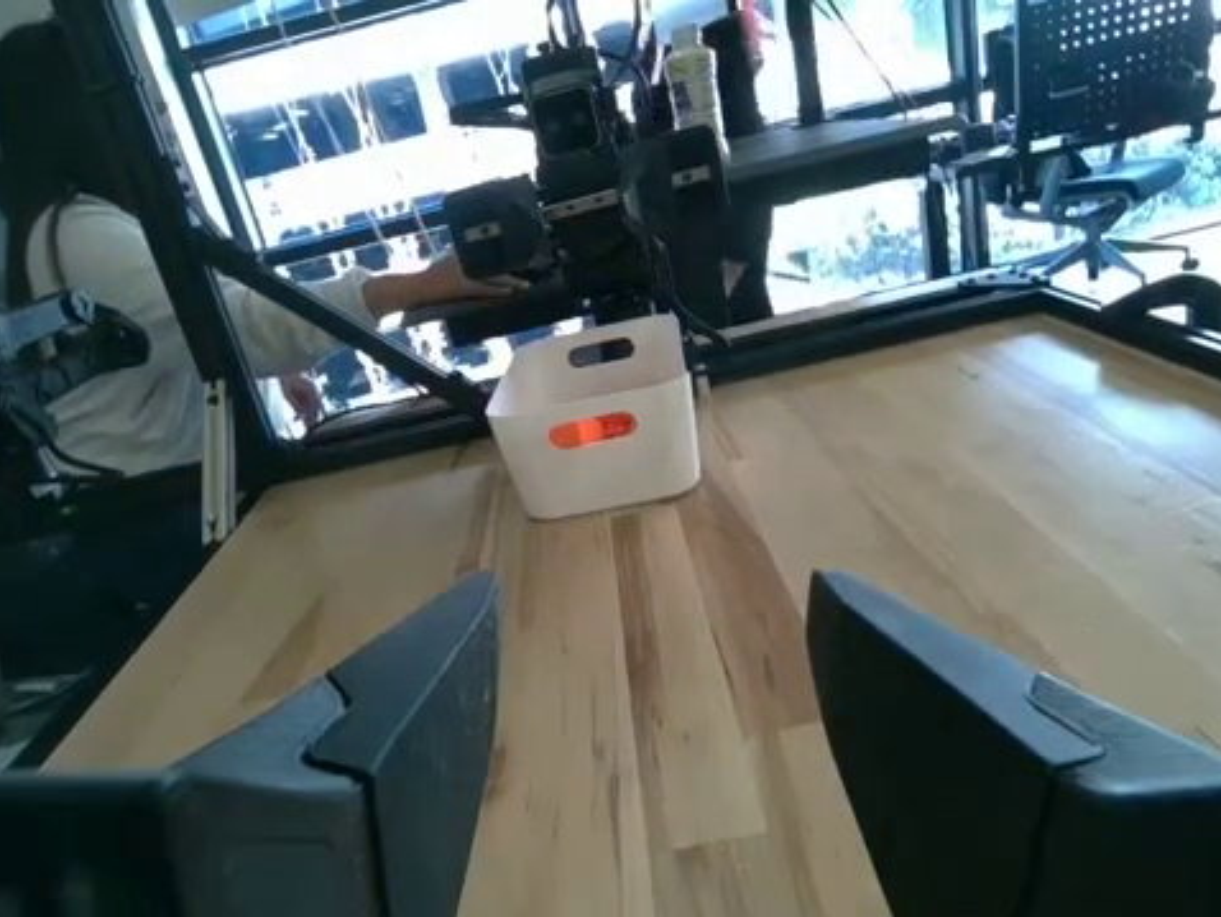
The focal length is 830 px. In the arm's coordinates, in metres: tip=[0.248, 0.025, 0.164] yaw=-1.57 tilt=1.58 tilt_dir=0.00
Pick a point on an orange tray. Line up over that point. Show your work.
Orange tray: pixel (596, 422)
Going straight down, the gripper lands: below the picture
Offset right in the picture ≈ -0.029 m
Offset up in the picture ≈ 0.423 m
Picture right, in the arm's axes = (cos(yaw), sin(yaw)) = (cos(-1.57), sin(-1.57)) = (0.001, -1.000)
Picture up, in the arm's axes = (-sin(yaw), cos(yaw)) = (1.000, 0.001)
Move = offset right × picture right + offset up × picture up = -0.029 × (0.001, -1.000) + 0.423 × (1.000, 0.001) = (0.423, 0.029) m
Goal = tip + move = (0.248, 0.025) + (0.423, 0.029) = (0.671, 0.054) m
Length of the move = √(0.423² + 0.029²) = 0.424 m
Already lined up (within 0.02 m)? 0.424 ≥ 0.02, so no
